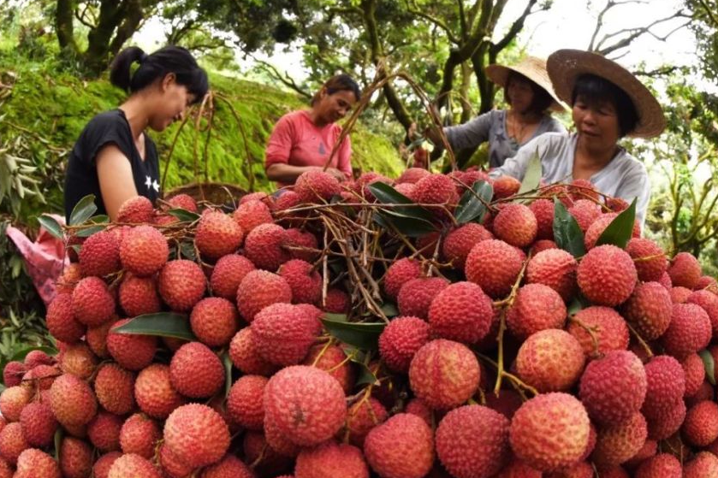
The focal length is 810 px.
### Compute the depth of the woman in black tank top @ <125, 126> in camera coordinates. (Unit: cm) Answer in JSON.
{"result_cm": 235}

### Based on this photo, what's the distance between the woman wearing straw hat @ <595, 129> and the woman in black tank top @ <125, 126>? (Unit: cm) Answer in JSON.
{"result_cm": 141}

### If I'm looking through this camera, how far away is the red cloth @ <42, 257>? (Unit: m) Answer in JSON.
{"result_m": 2.61}

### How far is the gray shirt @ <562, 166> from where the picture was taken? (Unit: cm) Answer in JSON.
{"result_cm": 264}

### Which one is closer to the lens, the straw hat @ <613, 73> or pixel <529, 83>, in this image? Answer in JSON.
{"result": "straw hat @ <613, 73>"}

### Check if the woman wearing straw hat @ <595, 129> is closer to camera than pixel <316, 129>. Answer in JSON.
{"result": true}

